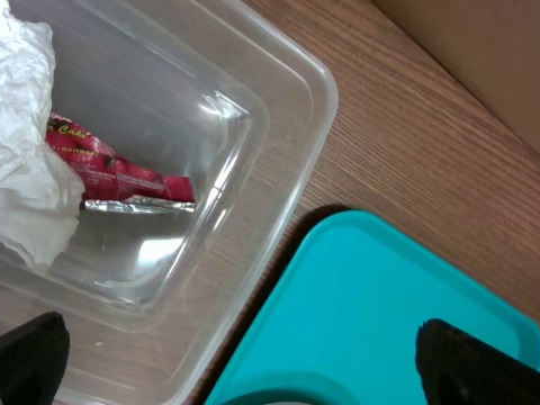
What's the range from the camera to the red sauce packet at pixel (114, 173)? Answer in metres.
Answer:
0.215 m
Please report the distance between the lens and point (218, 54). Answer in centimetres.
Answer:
22.6 cm
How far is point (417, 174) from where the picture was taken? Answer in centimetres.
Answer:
33.0 cm
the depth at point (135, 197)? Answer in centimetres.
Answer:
21.2 cm
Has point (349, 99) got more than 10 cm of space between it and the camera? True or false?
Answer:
true
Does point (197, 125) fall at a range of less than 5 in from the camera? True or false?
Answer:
false
